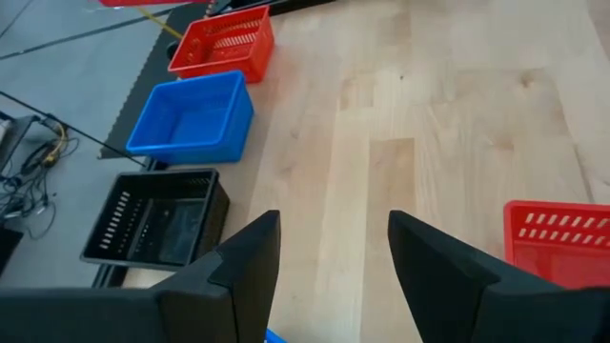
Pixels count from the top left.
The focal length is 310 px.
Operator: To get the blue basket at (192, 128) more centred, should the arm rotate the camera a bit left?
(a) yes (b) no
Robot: (a) yes
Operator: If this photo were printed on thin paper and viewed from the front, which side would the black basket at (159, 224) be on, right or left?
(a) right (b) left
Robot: (b) left
